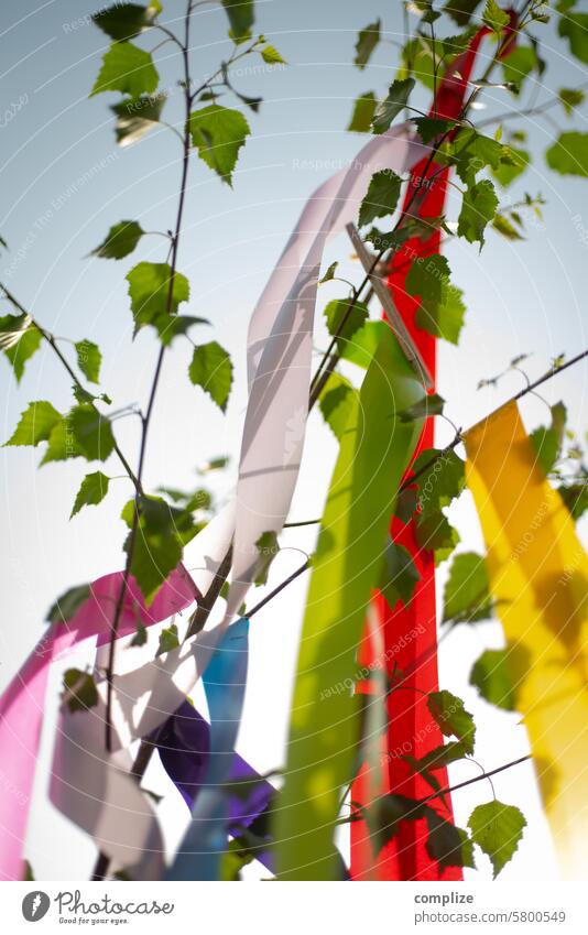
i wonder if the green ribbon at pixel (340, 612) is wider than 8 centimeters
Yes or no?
No.
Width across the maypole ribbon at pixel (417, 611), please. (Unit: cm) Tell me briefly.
About 5 centimeters.
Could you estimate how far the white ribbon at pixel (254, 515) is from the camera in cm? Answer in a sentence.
That's 87 centimeters.
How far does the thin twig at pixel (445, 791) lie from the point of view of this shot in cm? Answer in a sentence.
It's 91 centimeters away.
